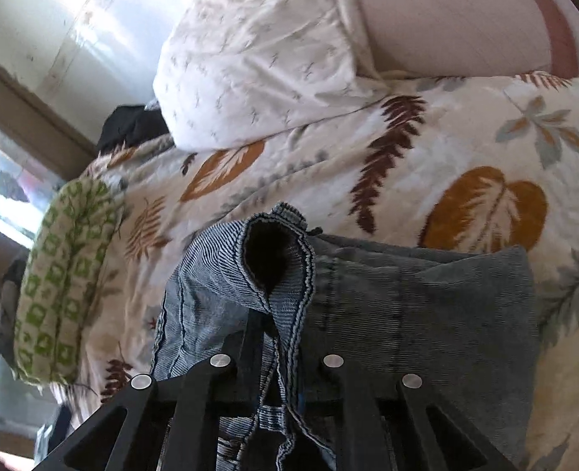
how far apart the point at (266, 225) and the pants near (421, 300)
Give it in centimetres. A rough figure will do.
12

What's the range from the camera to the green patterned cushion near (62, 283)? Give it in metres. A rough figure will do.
0.34

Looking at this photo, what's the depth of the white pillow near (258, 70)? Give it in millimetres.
289

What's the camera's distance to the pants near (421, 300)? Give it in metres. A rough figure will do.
0.15

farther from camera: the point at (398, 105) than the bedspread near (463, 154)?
yes

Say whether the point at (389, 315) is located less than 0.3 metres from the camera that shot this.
yes

